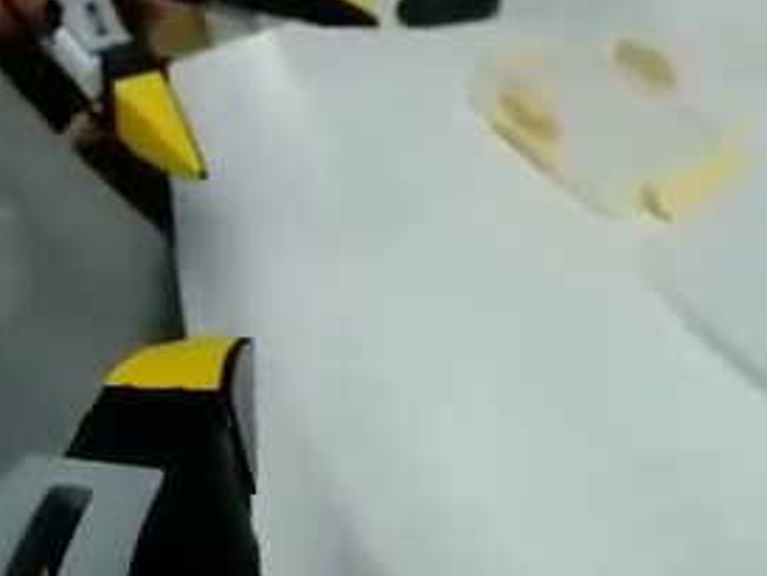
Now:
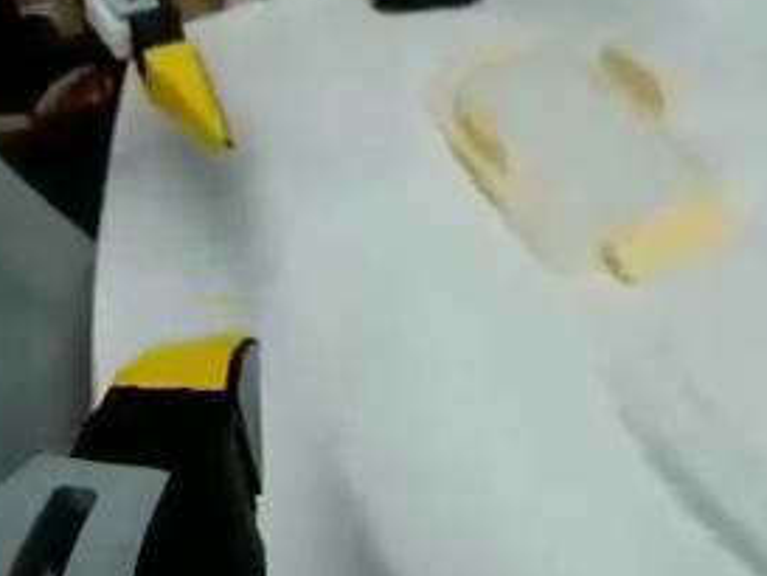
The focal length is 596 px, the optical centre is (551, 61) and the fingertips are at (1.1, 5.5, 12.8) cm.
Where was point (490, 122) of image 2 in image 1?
[538, 101]
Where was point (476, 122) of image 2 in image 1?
[523, 103]
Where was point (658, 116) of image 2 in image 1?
[674, 93]
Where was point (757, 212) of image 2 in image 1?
out of view
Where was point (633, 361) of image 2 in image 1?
[681, 276]
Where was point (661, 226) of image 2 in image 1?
[687, 176]
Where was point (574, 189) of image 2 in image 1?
[612, 152]
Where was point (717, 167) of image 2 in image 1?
[731, 129]
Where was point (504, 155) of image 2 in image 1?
[553, 126]
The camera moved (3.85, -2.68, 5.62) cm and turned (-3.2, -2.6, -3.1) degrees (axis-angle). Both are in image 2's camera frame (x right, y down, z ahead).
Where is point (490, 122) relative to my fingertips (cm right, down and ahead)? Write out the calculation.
In image 1: (538, 101)
Lens distortion: small
With the camera's turn undone = (538, 101) rotated by (3.2, 2.6, 3.1) degrees = (564, 68)
Disparity in x = 564 − 490 = 74 px
Pixels from centre = 564 − 551 = 13 px
Depth = (focal length × move right − pixels from centre × move ahead) / disparity = (596 × 3.85 − 13 × 5.62) / 74 = (2294.6 − 73.06) / 74 = 2221.54 / 74 = 30.0 cm
Right of the camera = (x − centre x) × depth / focal length = (490 − 551) × 30.0 / 596 = -3.1 cm
Down from the camera = (y − centre y) × depth / focal length = (122 − 61) × 30.0 / 596 = 3.1 cm
From the fingertips = (right, down, depth) − fingertips = (-3.1, 3.1, 30.0) − (1.1, 5.5, 12.8) = (-4.2, -2.4, 17.2) cm
Between the fingers? no
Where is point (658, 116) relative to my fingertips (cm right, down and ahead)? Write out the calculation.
In image 1: (674, 93)
Lens distortion: small
With the camera's turn undone = (674, 93) rotated by (3.2, 2.6, 3.1) degrees = (701, 67)
Disparity in y = 67 − 116 = -49 px
Pixels from centre = 67 − 61 = 6 px
Depth = (focal length × move down − pixels from centre × move ahead) / disparity = (596 × (-2.68) − 6 × 5.62) / (-49) = (-1597.28 − 33.72) / (-49) = -1631 / (-49) = 33.3 cm
Right of the camera = (x − centre x) × depth / focal length = (658 − 551) × 33.3 / 596 = 6.0 cm
Down from the camera = (y − centre y) × depth / focal length = (116 − 61) × 33.3 / 596 = 3.1 cm
From the fingertips = (right, down, depth) − fingertips = (6.0, 3.1, 33.3) − (1.1, 5.5, 12.8) = (4.9, -2.4, 20.5) cm
Between the fingers? no
